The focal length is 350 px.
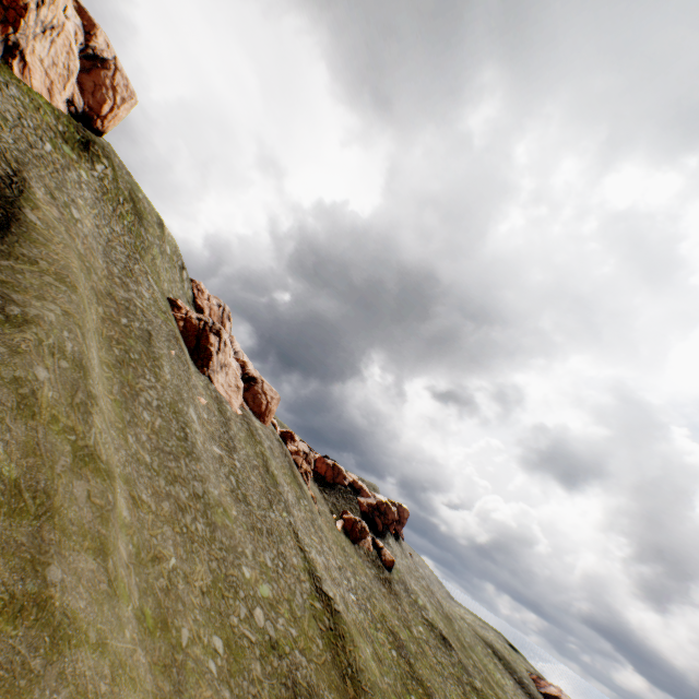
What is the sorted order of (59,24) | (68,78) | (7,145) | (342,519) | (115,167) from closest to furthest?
(7,145), (59,24), (68,78), (115,167), (342,519)

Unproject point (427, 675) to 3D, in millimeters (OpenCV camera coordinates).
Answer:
(10467, 43696, 46844)

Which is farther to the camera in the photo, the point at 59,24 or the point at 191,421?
the point at 59,24

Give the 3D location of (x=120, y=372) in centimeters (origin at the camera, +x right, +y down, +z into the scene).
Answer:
(-1764, 181, 2694)

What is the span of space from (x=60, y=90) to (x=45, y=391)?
1728 inches

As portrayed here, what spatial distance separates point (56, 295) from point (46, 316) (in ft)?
9.52

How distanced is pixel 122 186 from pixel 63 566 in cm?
4994

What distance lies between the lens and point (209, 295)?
236 ft

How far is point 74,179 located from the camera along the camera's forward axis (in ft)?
120

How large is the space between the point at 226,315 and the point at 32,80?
44.6 m

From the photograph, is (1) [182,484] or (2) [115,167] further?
(2) [115,167]

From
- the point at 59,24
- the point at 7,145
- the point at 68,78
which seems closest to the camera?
the point at 7,145

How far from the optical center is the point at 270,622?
88.8 feet

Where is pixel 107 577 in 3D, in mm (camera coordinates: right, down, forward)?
(-9820, 9244, 14188)

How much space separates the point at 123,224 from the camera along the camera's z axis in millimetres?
44219

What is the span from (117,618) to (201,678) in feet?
26.5

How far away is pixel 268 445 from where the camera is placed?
171ft

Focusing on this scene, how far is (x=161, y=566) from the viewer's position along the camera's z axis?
20094mm

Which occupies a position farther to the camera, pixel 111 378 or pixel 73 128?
pixel 73 128

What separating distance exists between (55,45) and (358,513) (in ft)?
268

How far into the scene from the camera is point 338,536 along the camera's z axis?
191 feet

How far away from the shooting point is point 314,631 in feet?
103

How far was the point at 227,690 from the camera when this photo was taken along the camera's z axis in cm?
1991
